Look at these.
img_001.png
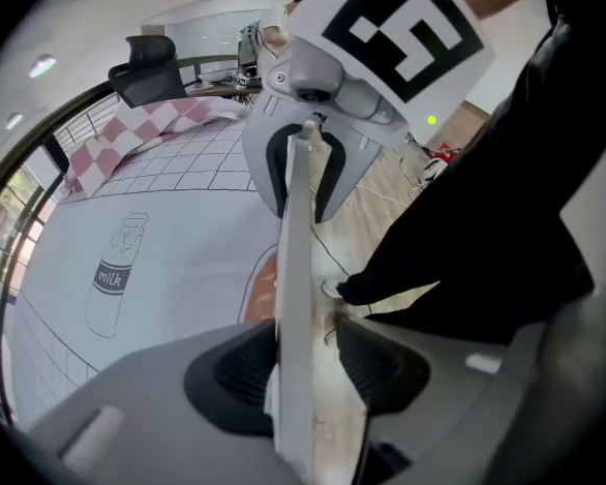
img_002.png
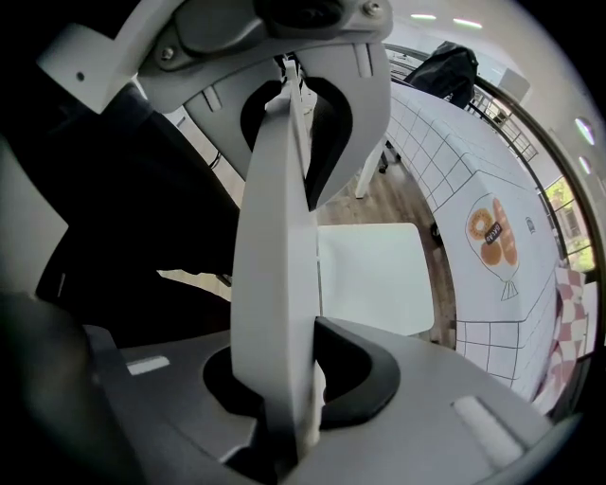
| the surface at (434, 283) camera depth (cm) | 74.0 |
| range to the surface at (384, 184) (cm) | 101.8 |
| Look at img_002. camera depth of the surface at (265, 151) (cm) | 6.7 |
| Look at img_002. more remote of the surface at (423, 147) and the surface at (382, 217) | surface at (382, 217) |
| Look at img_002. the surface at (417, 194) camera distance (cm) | 97.1 |
